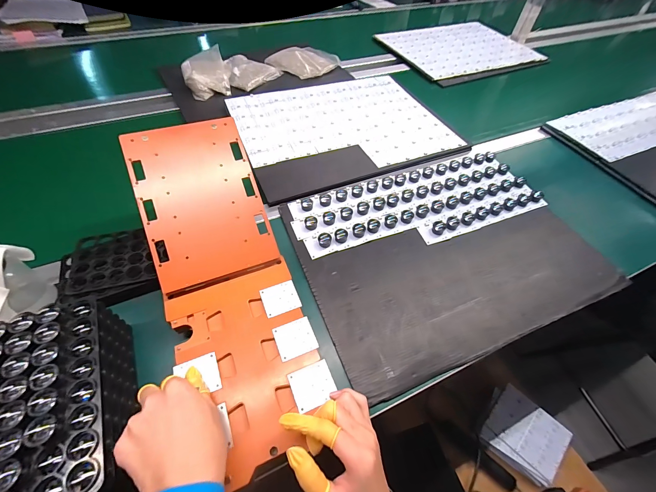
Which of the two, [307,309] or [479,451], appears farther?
[479,451]

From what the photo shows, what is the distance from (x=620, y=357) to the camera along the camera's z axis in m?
1.047

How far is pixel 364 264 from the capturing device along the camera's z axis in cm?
47.0

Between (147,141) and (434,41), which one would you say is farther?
(434,41)

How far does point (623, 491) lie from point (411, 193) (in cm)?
121.9

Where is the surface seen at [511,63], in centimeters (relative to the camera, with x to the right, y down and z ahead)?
(58.1, -57.7, 94.0)

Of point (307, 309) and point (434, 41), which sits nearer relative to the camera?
point (307, 309)

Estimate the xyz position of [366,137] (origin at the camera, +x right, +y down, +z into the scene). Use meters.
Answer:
(0.087, -0.245, 0.670)

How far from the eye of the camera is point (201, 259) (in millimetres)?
407

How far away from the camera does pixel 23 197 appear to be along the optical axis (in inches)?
27.24

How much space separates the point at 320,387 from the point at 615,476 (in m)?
1.249

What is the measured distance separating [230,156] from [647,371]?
4.693 feet

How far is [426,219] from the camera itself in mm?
538

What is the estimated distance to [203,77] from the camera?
75.1cm

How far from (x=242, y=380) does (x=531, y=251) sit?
478 millimetres

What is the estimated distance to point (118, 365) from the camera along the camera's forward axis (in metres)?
0.340

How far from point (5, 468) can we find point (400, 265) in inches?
18.40

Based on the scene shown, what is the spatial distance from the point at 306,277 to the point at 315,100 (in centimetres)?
50.6

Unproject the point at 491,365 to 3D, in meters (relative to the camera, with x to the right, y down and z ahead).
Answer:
(0.524, 0.384, 0.955)

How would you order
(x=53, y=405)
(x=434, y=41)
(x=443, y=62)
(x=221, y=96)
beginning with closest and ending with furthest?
1. (x=53, y=405)
2. (x=221, y=96)
3. (x=443, y=62)
4. (x=434, y=41)

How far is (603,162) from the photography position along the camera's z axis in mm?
637

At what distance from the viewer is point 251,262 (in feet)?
1.387

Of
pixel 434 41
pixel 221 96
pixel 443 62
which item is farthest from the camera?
pixel 434 41
